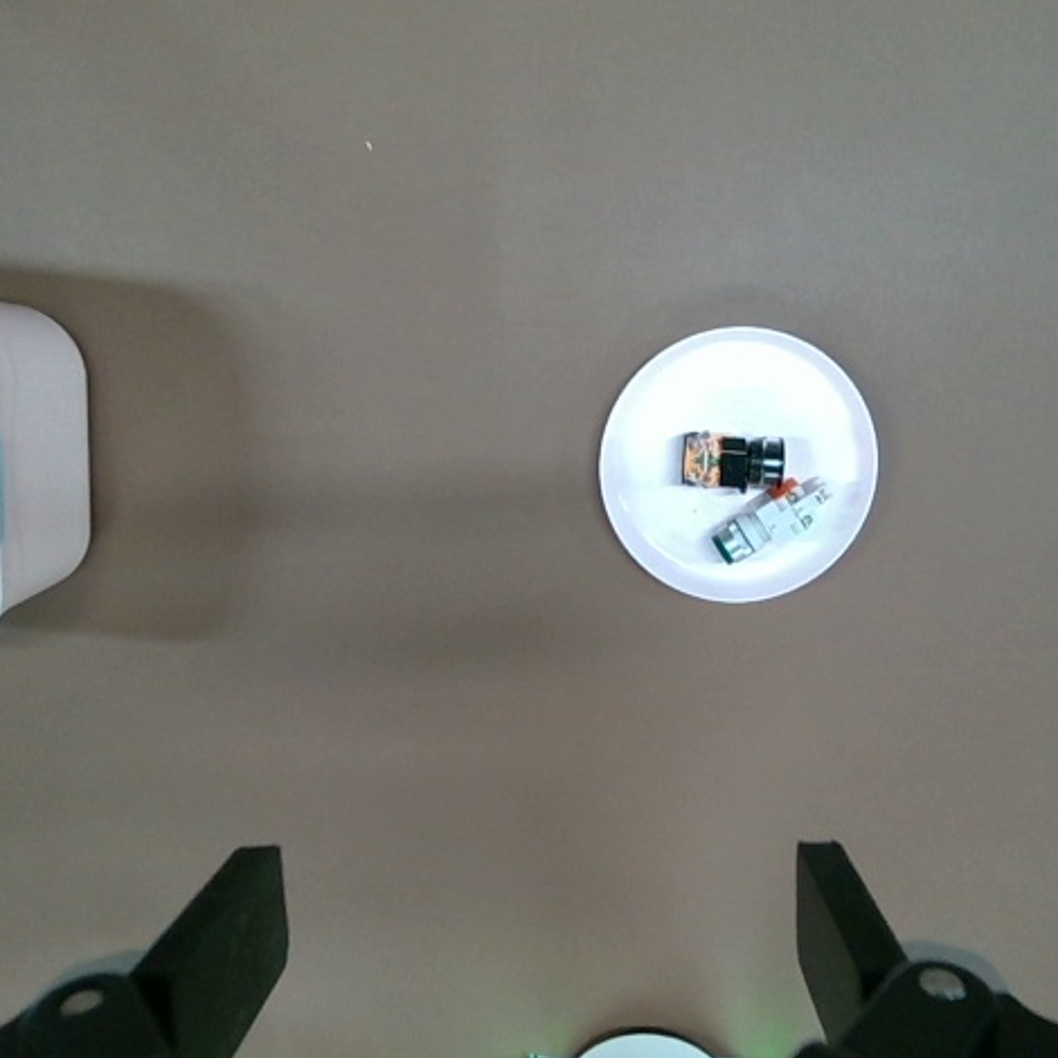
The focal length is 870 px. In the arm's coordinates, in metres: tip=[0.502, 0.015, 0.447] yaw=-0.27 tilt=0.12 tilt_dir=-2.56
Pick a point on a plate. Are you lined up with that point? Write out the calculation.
Plate: at (649, 485)
Going straight down, the gripper lands at: (624, 500)
Offset right in the picture: about 0.017 m
Offset up in the picture: about 0.010 m
Picture right, in the arm's axes = (cos(yaw), sin(yaw)) = (cos(-0.27), sin(-0.27)) = (0.964, -0.267)
Picture up, in the arm's axes = (-sin(yaw), cos(yaw)) = (0.267, 0.964)
Move = offset right * picture right + offset up * picture up = 0.017 * (0.964, -0.267) + 0.010 * (0.267, 0.964) = (0.019, 0.005) m
New position = tip + move = (0.502, 0.015) + (0.019, 0.005) = (0.521, 0.020) m
Length of the move = sqrt(0.019^2 + 0.005^2) = 0.01965 m
Lined up (within 0.02 m)? 0.01965 < 0.02, so yes
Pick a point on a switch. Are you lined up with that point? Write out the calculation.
Switch: at (730, 460)
Going straight down, the gripper lands at: (624, 500)
Offset right in the picture: about 0.070 m
Offset up in the picture: about 0.029 m
Picture right, in the arm's axes = (cos(yaw), sin(yaw)) = (cos(-0.27), sin(-0.27)) = (0.964, -0.267)
Picture up, in the arm's axes = (-sin(yaw), cos(yaw)) = (0.267, 0.964)
Move = offset right * picture right + offset up * picture up = 0.070 * (0.964, -0.267) + 0.029 * (0.267, 0.964) = (0.075, 0.009) m
New position = tip + move = (0.502, 0.015) + (0.075, 0.009) = (0.577, 0.024) m
Length of the move = sqrt(0.075^2 + 0.009^2) = 0.076 m
Lined up (within 0.02 m)? 0.076 >= 0.02, so no
